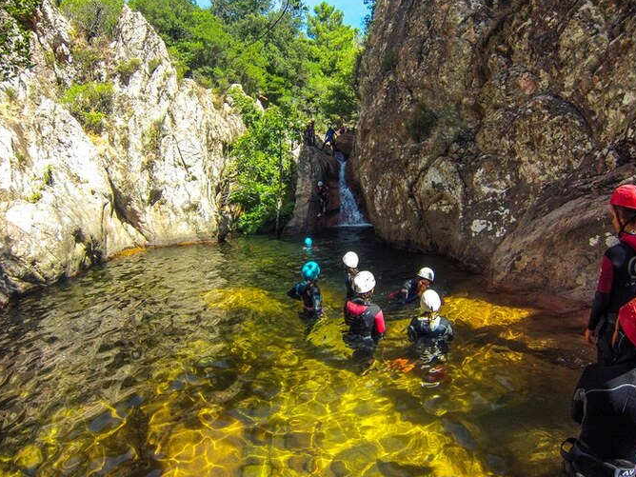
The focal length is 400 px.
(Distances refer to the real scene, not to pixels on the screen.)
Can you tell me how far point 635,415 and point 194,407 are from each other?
5.05 metres

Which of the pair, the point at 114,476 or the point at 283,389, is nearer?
the point at 114,476

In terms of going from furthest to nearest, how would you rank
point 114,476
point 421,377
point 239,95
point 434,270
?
1. point 239,95
2. point 434,270
3. point 421,377
4. point 114,476

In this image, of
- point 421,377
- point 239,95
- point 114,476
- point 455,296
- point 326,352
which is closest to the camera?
point 114,476

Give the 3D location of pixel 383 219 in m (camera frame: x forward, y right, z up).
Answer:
(16.02, 2.58, 0.76)

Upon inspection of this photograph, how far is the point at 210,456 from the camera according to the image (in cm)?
471

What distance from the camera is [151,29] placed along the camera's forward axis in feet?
81.6

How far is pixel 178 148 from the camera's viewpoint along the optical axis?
22.3 meters

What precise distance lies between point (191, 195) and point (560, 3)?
17856 millimetres

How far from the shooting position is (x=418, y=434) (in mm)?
4876

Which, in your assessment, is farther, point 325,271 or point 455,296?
point 325,271

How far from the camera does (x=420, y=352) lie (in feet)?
21.7

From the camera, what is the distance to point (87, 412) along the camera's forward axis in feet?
18.9

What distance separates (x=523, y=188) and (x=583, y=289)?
4.07 meters

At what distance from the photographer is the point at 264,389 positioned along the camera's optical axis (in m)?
6.14

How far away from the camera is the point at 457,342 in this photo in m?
7.12

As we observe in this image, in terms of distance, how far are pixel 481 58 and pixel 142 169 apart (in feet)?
55.4

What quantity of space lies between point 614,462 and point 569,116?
30.8ft

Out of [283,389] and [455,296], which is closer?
[283,389]

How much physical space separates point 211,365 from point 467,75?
1147 cm

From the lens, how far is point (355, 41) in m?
47.1

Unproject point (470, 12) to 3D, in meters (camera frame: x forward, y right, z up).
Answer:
(12.96, 4.91, 7.26)

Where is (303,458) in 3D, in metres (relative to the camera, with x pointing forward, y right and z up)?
(4.65, -0.17, -2.52)
